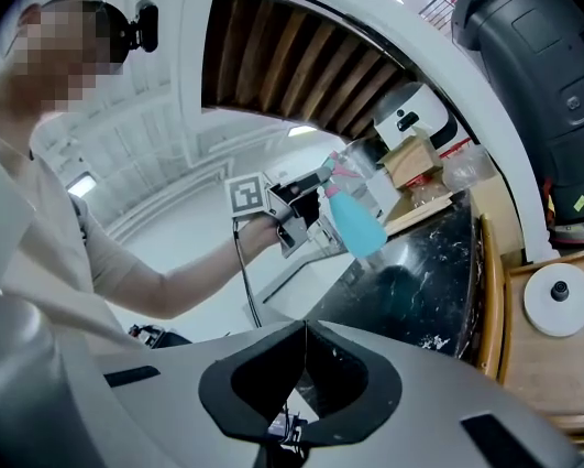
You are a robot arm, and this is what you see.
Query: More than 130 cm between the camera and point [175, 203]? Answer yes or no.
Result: Yes
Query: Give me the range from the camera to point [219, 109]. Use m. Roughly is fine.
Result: It's about 1.58 m away.
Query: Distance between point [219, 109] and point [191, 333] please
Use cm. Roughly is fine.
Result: It's about 290 cm.
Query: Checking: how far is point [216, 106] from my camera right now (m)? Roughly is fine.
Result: 1.53 m from the camera.
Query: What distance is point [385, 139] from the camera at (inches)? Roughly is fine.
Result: Depth: 42 in.
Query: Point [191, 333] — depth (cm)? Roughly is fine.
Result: It's roughly 198 cm from the lens.
